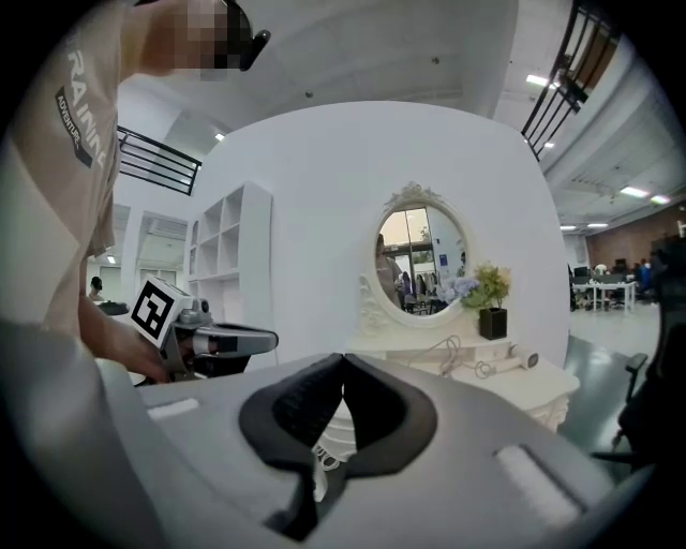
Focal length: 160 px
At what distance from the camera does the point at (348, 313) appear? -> 90.4 cm
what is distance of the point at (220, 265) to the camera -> 103.8 cm
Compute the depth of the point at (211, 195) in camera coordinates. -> 168.4 cm
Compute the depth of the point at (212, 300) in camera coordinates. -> 128.7 cm
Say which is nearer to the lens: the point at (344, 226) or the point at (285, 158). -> the point at (344, 226)
